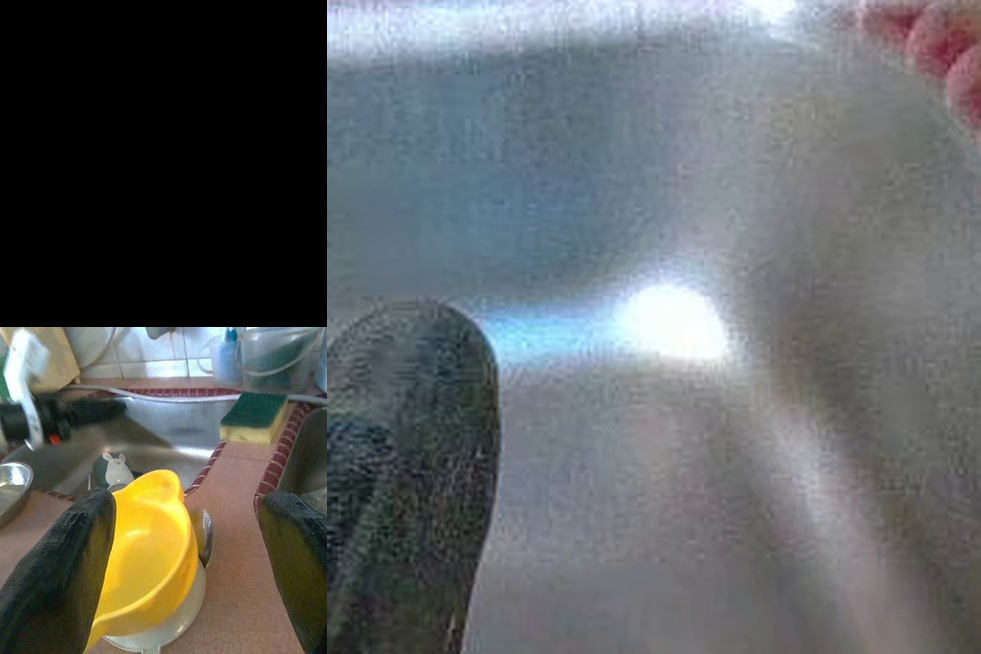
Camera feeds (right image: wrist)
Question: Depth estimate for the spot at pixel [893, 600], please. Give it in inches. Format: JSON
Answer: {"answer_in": 13.3}

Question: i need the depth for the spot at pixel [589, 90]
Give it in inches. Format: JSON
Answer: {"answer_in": 12.6}

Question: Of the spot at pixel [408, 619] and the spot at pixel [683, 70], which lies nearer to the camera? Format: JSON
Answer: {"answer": "spot at pixel [408, 619]"}

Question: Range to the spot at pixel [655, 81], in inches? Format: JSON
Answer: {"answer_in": 12.6}

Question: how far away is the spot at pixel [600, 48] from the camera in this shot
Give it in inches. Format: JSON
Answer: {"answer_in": 12.2}

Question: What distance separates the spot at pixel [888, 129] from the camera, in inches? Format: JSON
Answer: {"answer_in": 12.2}

